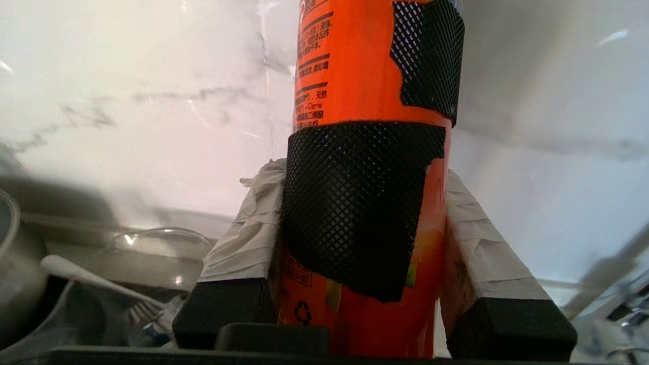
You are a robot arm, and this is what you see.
How much distance lies between the orange bottle at pixel x=355, y=101 and the spot at pixel x=205, y=114, point to point? Measure in mm. Number only. 299
Estimate the distance from the camera to the orange bottle at pixel x=355, y=101. Measure in mm. Number only. 101
What is the distance between the camera and the spot at pixel x=205, y=114? Measure in mm. Number only. 361
How far back from the lens is the spot at pixel x=491, y=200? Measure in mm. Number only. 395
I'm trying to figure out how much farther back the spot at pixel x=555, y=207 is than the spot at pixel x=410, y=191. Any idea? Measure in mm. Number only. 290
How far into the scene is the spot at pixel x=538, y=79, counting from the camera? Measure in mm. Number only. 295
How far is the spot at pixel x=410, y=191 to the spot at pixel x=627, y=56? Measure in mm. Number only. 305
Quick one: depth of the spot at pixel x=627, y=56? Measure in mm. Number only. 273
